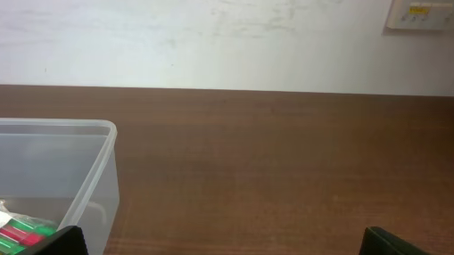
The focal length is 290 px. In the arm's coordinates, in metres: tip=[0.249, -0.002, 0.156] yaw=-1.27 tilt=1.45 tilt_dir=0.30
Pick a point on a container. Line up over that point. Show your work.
Container: pixel (37, 162)
Spot straight below the gripper: below the picture
Offset right in the picture ≈ -0.195 m
Offset up in the picture ≈ 0.183 m
Picture right, in the arm's axes = (cos(yaw), sin(yaw)) = (cos(-1.27), sin(-1.27)) = (0.296, -0.955)
Picture up, in the arm's axes = (-sin(yaw), cos(yaw)) = (0.955, 0.296)
Move = offset right * picture right + offset up * picture up = -0.195 * (0.296, -0.955) + 0.183 * (0.955, 0.296) = (0.117, 0.240) m
New position = tip + move = (0.249, -0.002) + (0.117, 0.240) = (0.366, 0.238) m
Length of the move = sqrt(0.117^2 + 0.240^2) = 0.267 m
Lined up already (within 0.02 m)? 0.267 >= 0.02, so no
